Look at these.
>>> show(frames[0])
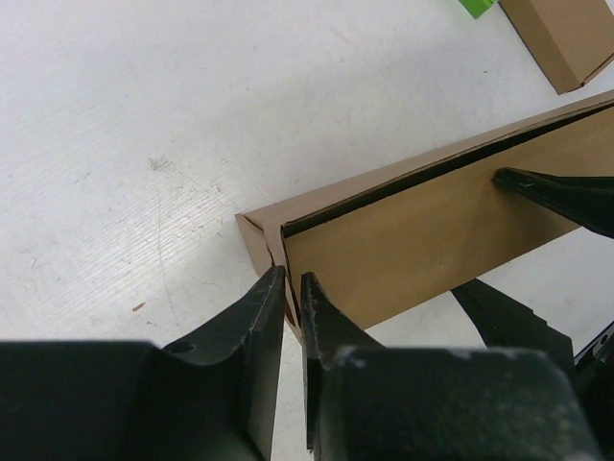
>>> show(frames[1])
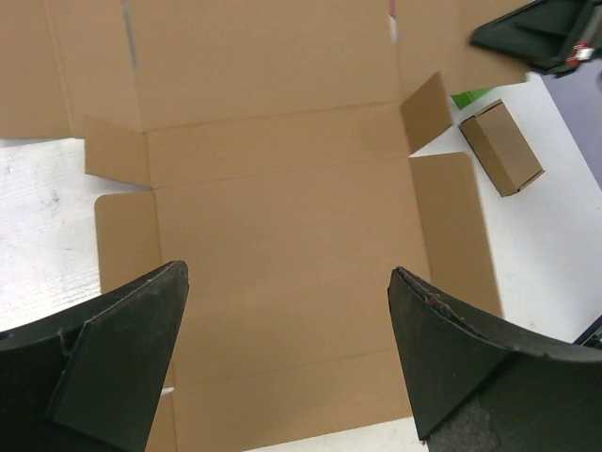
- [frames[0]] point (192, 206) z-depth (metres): 0.346
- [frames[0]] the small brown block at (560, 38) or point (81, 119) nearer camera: point (81, 119)
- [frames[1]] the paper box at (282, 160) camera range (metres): 0.355
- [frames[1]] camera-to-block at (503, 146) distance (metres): 0.548
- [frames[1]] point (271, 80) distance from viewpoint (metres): 0.341
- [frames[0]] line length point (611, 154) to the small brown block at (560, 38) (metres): 0.249
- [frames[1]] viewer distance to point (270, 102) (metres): 0.347
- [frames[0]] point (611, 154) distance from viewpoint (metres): 0.225
